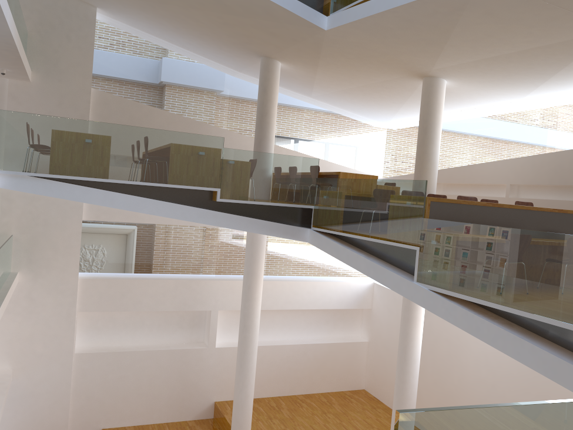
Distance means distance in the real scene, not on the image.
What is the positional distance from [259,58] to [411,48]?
150 inches

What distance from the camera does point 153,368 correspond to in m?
12.1

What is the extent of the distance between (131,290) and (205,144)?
544 cm

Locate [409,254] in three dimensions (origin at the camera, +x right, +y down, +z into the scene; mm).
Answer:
(1583, 508, 6707)

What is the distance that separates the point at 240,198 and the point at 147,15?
496 centimetres

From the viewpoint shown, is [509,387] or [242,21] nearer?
[242,21]

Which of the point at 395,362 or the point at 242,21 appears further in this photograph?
the point at 395,362

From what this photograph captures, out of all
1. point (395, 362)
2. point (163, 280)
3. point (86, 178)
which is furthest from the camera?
point (395, 362)

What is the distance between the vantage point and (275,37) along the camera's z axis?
9.44 meters

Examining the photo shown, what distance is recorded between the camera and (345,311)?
47.5 ft

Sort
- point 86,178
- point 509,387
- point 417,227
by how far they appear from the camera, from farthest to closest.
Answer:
point 509,387, point 86,178, point 417,227

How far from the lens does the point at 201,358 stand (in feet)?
41.1

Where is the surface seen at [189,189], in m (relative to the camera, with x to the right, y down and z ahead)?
(-1.47, -0.39, 7.92)

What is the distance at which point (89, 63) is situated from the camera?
36.2 ft

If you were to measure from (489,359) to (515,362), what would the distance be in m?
0.65

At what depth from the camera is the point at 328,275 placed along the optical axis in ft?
45.9

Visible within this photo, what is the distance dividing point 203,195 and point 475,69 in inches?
196

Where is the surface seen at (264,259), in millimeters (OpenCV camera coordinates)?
(-473, 933, 11037)

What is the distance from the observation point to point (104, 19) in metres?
11.4

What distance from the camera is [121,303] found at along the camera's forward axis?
11.7 meters

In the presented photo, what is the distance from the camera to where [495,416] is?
1848 mm

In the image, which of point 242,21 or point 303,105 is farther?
point 303,105

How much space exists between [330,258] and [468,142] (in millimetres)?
4707
